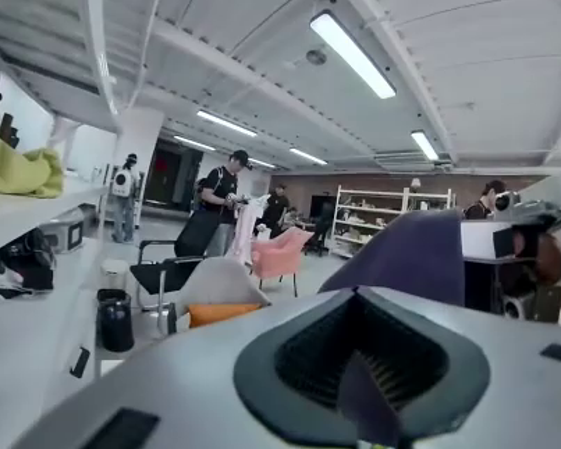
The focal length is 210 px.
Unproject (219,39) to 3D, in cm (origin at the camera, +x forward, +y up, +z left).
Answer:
(204.4, 213.9, 90.4)

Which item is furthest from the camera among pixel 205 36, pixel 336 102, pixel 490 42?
pixel 336 102

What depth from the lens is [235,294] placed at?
1206 millimetres

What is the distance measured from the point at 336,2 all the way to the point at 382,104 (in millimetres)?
1751

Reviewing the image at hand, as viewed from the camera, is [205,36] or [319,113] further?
[319,113]

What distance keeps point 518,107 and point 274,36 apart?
3.215 m

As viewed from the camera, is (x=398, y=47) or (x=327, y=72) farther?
(x=327, y=72)

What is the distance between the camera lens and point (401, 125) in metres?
2.904

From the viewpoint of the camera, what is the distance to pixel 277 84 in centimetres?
276.4

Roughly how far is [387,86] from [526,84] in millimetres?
1694

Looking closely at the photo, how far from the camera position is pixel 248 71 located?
8.272ft

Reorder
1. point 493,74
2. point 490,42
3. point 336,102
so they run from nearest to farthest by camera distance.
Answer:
1. point 490,42
2. point 493,74
3. point 336,102

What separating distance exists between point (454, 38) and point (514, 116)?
1.733 m

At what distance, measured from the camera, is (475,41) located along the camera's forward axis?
87.0 centimetres

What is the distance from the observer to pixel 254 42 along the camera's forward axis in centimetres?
197.5

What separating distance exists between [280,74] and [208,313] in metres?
2.869

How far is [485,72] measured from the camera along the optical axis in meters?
1.128

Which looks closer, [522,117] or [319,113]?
[522,117]

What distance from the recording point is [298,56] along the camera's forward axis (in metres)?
2.035

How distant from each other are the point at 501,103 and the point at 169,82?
5.392 m

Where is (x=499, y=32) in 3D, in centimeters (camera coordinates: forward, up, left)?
(64.9, 158.8, -168.8)

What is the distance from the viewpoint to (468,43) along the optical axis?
941 millimetres

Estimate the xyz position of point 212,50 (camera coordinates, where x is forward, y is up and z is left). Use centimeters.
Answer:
(219.4, 209.1, 101.2)
